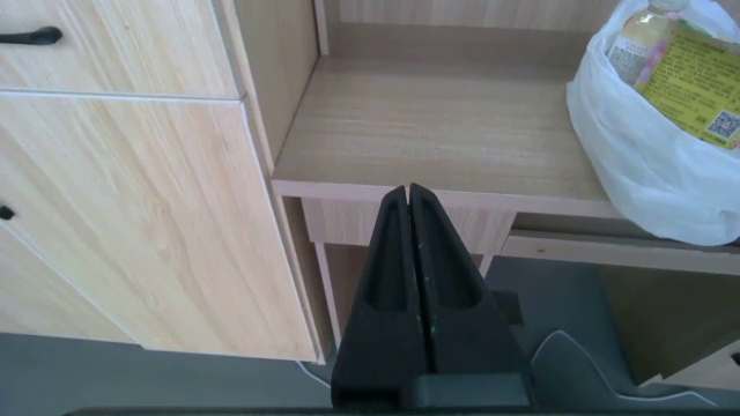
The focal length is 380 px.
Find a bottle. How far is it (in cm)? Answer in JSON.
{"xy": [649, 23], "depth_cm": 46.3}
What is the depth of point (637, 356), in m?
1.021
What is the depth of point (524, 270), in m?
1.236
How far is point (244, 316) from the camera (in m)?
0.772
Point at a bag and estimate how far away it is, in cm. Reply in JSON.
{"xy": [668, 175], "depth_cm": 38.7}
